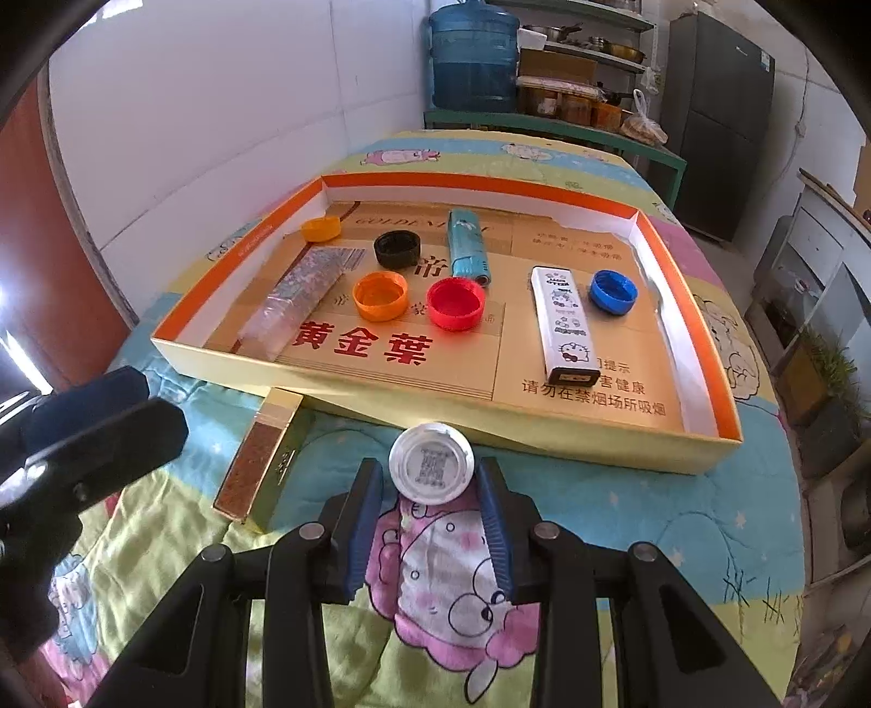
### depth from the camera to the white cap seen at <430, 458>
It's roughly 12.5 centimeters from the lens.

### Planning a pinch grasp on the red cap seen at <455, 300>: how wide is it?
My estimate is 3.1 centimeters.

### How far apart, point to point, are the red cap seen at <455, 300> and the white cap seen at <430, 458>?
Estimated: 9.4 centimeters.

